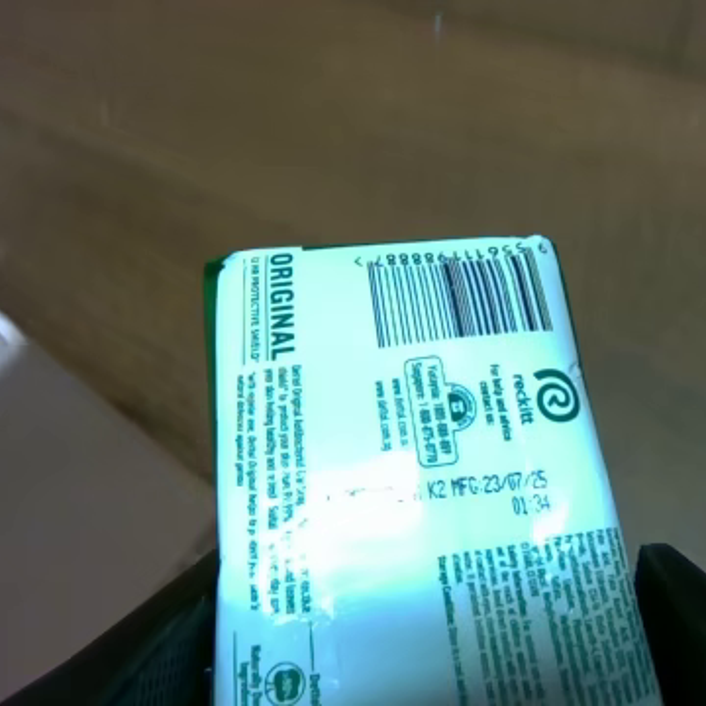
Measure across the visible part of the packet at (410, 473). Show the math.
Actual size ≈ 4.8 cm
Endpoints: (217, 476), (605, 470)
Size in the image = sqrt((605 - 217)^2 + (476 - 470)^2) = 388 px
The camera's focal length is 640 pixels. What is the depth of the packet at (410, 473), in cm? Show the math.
Depth = focal length * actual size / size in the image = 640 * 4.8 / 388 = 7.9 cm
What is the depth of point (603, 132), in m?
0.283
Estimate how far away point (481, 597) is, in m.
0.073
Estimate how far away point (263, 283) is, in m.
0.088
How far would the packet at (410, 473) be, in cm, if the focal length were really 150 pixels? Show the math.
Depth = focal length * actual size / size in the image = 150 * 4.8 / 388 = 1.9 cm
